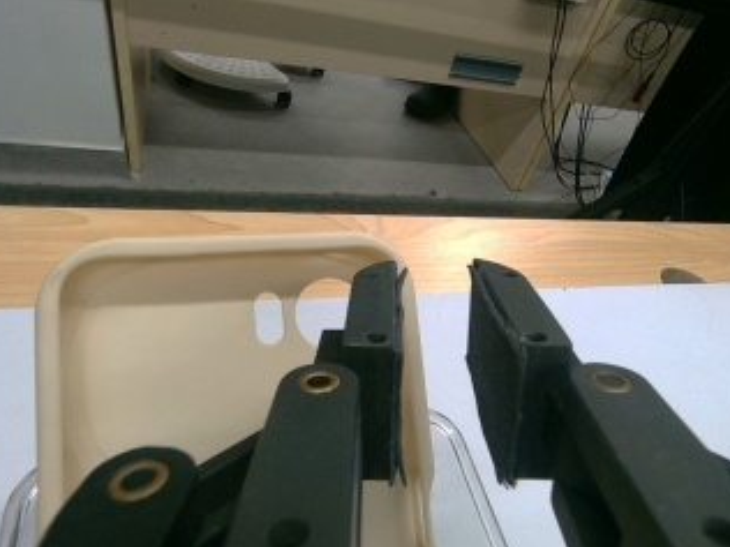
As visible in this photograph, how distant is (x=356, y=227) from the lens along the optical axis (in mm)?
340

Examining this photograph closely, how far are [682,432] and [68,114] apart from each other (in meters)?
1.374

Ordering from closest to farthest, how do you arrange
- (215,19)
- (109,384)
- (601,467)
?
(601,467) < (109,384) < (215,19)

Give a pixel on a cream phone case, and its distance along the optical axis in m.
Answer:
[181, 345], 0.092 m

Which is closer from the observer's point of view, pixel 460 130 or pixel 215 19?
pixel 215 19

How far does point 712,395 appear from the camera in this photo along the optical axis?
26.8 centimetres

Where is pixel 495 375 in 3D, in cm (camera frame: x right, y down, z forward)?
(2.3, 1.8, 8.7)

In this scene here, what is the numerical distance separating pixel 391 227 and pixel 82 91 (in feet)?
3.562

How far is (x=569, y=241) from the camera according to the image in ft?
1.281

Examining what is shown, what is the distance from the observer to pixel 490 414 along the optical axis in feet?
0.296

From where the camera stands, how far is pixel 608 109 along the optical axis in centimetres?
153.6

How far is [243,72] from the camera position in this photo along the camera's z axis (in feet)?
5.255

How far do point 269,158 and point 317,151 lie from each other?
0.167 meters

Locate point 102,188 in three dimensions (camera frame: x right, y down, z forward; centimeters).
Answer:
(-64.2, -21.0, 124.4)

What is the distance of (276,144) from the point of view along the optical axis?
1.562 m

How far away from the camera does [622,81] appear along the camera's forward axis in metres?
1.471

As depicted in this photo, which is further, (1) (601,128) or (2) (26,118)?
(1) (601,128)

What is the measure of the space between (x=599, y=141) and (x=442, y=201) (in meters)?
0.586
